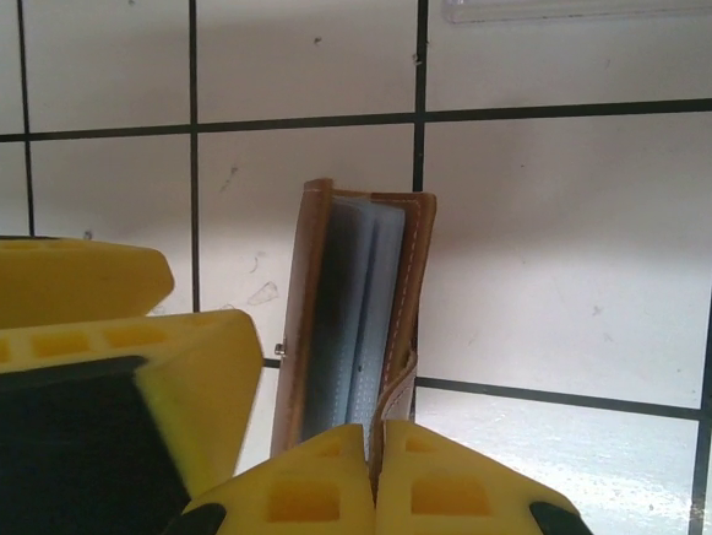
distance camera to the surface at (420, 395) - 0.19 m
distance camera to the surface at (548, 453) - 0.17 m
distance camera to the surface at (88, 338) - 0.08 m
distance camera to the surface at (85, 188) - 0.23 m
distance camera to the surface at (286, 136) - 0.20 m
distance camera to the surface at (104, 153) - 0.23 m
